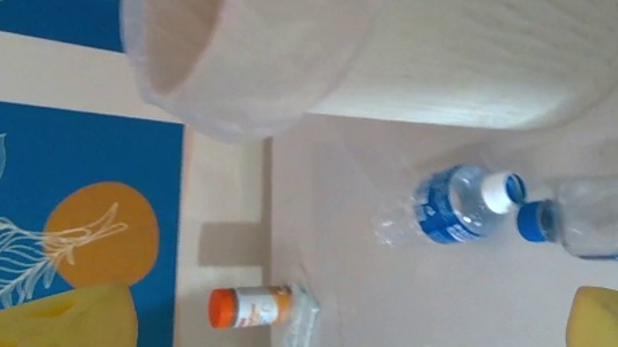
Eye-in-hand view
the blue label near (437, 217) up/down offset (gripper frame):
0.195 metres down.
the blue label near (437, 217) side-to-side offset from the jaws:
0.073 metres to the right.
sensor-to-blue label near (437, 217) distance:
0.439 metres.
